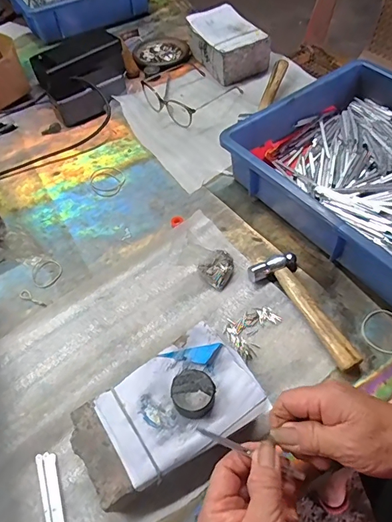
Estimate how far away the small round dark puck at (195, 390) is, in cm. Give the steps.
Opposite edges: (193, 368), (193, 419)
Physical size ≈ 4.6 cm
Apparent size = 419 - 368 = 51 px
Focal length ≈ 410 px
Distance = focal length · physical size / apparent size = 410 · 4.6 / 51 = 37.0 cm
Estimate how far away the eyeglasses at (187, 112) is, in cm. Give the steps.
Opposite edges: (141, 86), (243, 93)
Physical size ≈ 18.5 cm
Apparent size = √((243 - 141)² + (93 - 86)²) = 102 px
Distance = focal length · physical size / apparent size = 410 · 18.5 / 102 = 74.4 cm
